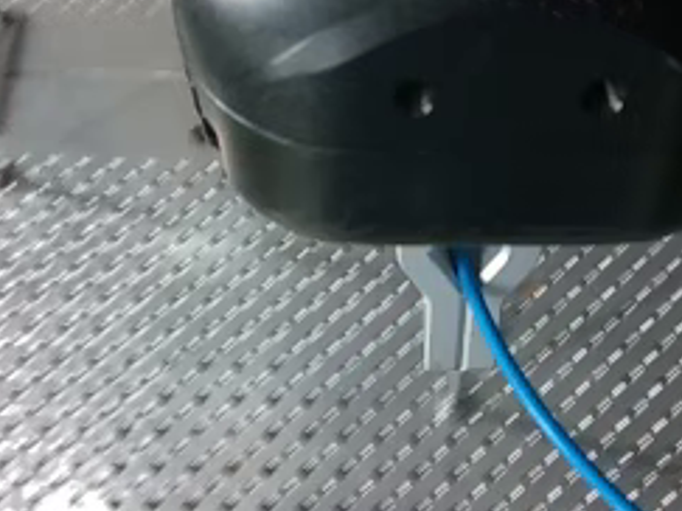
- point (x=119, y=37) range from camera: 0.594 m
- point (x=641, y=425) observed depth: 0.450 m
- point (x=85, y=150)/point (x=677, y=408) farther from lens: point (x=85, y=150)
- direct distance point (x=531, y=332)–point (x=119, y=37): 0.339 m
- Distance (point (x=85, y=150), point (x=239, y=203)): 0.107 m
